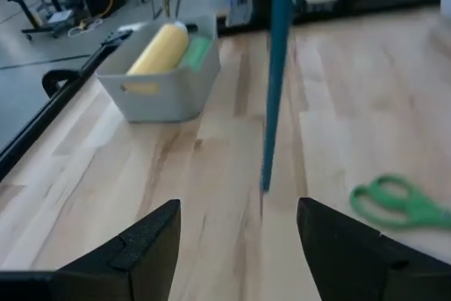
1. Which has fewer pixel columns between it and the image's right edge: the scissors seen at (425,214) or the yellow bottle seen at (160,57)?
the scissors
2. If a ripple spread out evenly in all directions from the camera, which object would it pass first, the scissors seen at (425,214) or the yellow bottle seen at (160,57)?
the scissors
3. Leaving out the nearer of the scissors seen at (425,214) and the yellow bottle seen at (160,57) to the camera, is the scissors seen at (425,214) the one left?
no
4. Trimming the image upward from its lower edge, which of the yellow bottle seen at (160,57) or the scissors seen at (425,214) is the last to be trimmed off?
the yellow bottle
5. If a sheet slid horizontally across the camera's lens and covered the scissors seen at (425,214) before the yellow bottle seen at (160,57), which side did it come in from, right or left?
right
